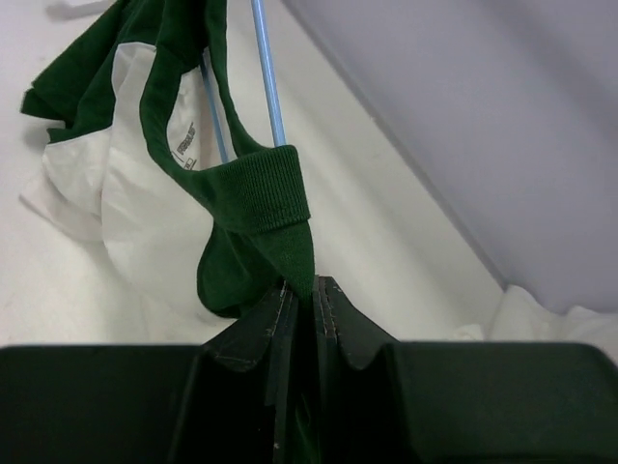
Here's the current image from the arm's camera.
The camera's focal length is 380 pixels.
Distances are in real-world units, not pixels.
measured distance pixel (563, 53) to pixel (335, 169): 32.2 cm
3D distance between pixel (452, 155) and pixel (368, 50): 22.6 cm
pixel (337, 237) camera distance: 56.0 cm
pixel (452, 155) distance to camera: 61.9 cm
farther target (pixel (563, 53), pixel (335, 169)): Pixel (335, 169)
